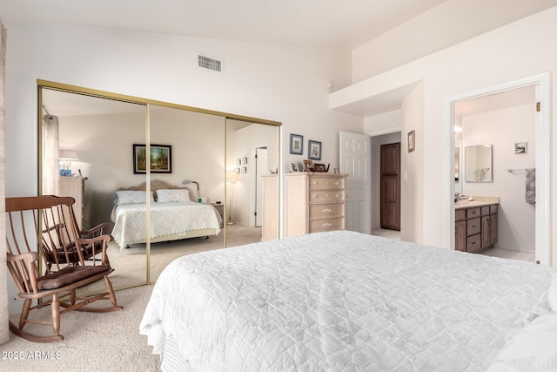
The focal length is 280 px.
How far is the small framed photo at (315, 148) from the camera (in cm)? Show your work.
Opposite edges: (315, 140), (315, 160)
Actual size ≈ 32.2 cm
Size in pixels = 160 − 140 = 20 px
Depth = focal length × actual size ÷ size in pixels = 280 × 32.2 ÷ 20 = 450.8 cm
